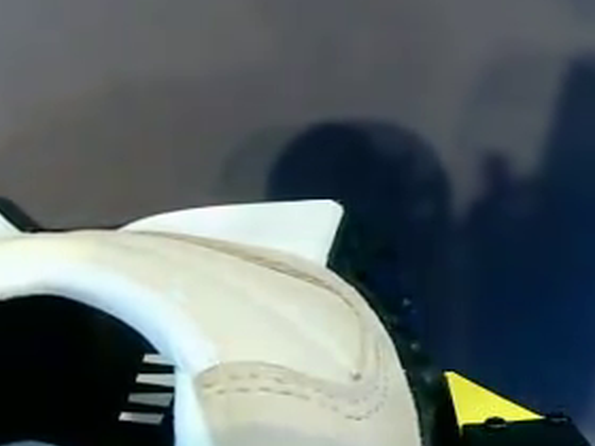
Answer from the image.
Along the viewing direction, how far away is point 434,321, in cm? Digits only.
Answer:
16.9
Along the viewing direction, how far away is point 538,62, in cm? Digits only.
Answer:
16.2
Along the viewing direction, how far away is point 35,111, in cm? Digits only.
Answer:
17.1
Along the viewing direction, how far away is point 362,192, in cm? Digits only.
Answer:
16.8
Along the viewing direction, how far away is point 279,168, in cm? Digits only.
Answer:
16.8
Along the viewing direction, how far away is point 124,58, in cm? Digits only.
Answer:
16.9
